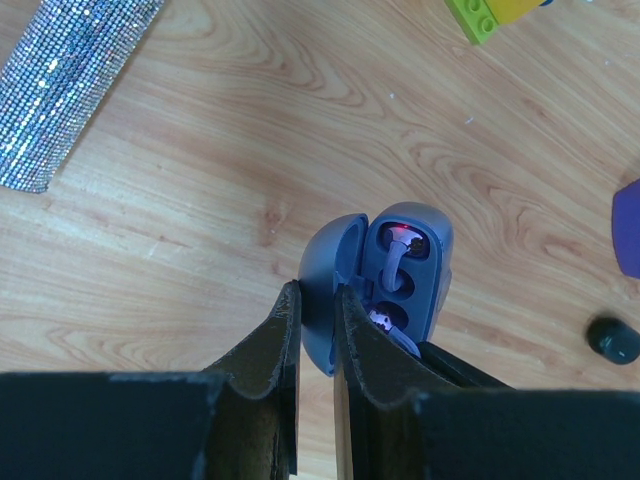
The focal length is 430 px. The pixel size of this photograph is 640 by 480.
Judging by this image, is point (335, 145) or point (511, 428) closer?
point (511, 428)

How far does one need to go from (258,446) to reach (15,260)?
0.852 feet

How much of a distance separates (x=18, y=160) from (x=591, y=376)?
52.6cm

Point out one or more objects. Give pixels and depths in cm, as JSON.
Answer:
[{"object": "glittery silver strip", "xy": [56, 85], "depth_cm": 19.9}, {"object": "charging case", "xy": [420, 240], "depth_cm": 13.7}]

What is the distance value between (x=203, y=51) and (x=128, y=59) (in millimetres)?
40

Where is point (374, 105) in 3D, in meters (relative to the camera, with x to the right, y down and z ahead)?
(0.036, -0.089, 0.285)

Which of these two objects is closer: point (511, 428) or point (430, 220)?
point (511, 428)

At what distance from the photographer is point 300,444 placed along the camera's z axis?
1.174 feet

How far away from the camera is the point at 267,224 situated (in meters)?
0.289

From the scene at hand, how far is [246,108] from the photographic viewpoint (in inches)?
10.30

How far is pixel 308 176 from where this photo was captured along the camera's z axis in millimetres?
287

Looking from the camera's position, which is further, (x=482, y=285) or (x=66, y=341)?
(x=482, y=285)

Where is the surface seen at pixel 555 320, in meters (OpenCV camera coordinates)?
(0.223, 0.076, 0.404)

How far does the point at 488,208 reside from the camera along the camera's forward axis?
1.113ft

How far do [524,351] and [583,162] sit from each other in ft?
0.587

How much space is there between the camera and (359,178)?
0.298 meters

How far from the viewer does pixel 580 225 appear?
0.375m

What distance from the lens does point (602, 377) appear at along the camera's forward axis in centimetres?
45.5
